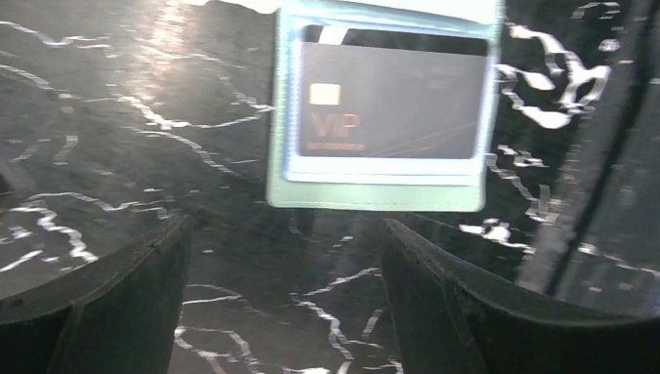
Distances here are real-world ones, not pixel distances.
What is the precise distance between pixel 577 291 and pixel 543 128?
100 mm

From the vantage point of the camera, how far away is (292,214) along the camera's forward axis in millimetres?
197

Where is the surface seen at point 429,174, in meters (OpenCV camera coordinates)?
(0.047, -0.006, 0.211)

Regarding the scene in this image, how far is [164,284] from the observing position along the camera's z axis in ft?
0.380

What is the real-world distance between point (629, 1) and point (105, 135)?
25.9 centimetres

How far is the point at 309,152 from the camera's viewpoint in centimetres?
19.3

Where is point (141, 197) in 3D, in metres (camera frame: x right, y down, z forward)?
(-0.082, 0.005, 0.177)

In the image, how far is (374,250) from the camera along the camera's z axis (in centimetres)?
21.2

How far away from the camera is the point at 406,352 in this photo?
118mm

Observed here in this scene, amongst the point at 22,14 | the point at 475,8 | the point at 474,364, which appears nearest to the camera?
the point at 474,364

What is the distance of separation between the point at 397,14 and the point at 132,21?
11.5cm

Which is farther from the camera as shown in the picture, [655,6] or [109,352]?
[655,6]

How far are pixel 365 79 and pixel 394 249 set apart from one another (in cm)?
9.4

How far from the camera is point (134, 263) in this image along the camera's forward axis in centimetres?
9.6

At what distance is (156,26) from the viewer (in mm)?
165

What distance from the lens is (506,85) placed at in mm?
213

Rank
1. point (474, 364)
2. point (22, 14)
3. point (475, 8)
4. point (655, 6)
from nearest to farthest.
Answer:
1. point (474, 364)
2. point (22, 14)
3. point (475, 8)
4. point (655, 6)

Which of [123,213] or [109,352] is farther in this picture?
[123,213]

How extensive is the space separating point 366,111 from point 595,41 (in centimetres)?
12.5

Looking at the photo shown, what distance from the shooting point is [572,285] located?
25.3 centimetres

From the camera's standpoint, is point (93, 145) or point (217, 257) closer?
point (93, 145)

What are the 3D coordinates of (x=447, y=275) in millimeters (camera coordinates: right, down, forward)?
(25, 19, 94)

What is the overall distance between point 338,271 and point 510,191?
0.098m
